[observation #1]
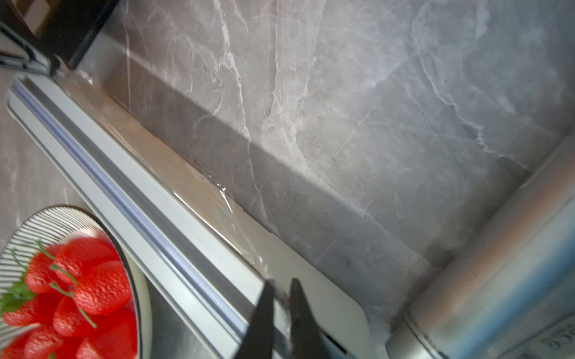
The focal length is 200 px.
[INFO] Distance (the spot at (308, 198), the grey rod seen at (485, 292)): 108 millimetres.
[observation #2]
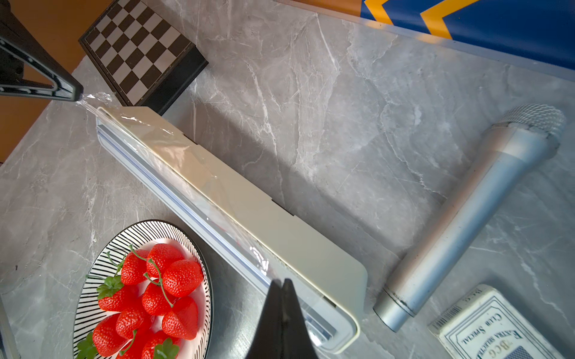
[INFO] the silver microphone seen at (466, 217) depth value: 182 millimetres.
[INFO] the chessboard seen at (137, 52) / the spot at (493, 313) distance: 603 millimetres.
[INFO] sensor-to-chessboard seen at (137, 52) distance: 386 millimetres.
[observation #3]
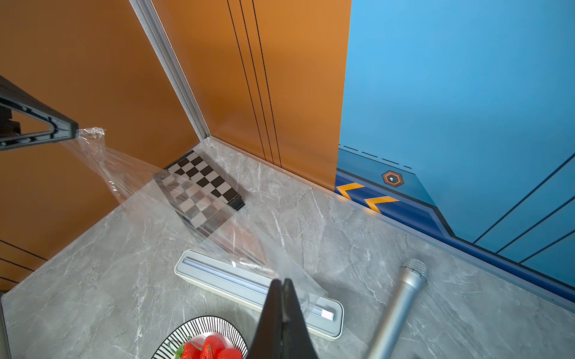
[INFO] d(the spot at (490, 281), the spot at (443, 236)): 104 millimetres.
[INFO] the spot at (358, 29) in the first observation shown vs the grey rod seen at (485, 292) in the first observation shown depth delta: 62 millimetres.
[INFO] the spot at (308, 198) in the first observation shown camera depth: 162 millimetres.
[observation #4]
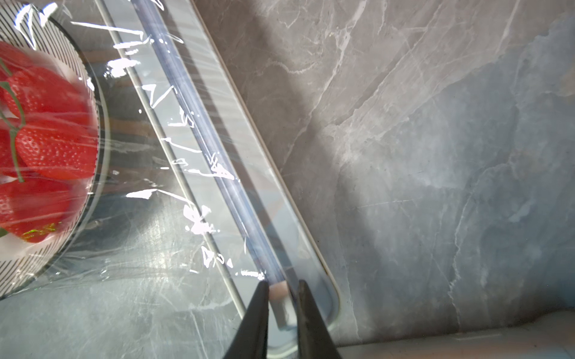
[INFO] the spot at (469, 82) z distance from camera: 170 millimetres.
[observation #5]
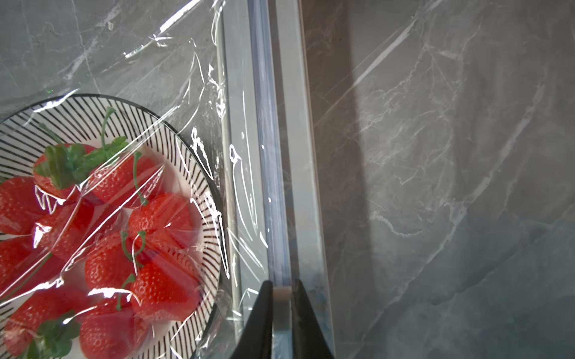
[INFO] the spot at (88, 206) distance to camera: 134 millimetres.
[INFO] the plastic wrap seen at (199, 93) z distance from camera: 179 millimetres.
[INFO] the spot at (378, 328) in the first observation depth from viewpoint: 138 millimetres.
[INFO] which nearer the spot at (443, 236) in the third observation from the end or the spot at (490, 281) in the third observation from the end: The spot at (490, 281) in the third observation from the end.
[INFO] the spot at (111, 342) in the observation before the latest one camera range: 165 millimetres.
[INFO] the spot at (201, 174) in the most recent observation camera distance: 146 millimetres.
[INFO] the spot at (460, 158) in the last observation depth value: 168 millimetres.
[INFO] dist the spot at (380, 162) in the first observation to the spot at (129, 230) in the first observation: 173 millimetres.
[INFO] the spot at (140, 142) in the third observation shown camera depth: 707 millimetres.
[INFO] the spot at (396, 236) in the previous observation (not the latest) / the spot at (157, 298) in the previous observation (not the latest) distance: 202 millimetres.
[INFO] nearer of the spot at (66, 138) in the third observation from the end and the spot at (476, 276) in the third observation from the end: The spot at (66, 138) in the third observation from the end.
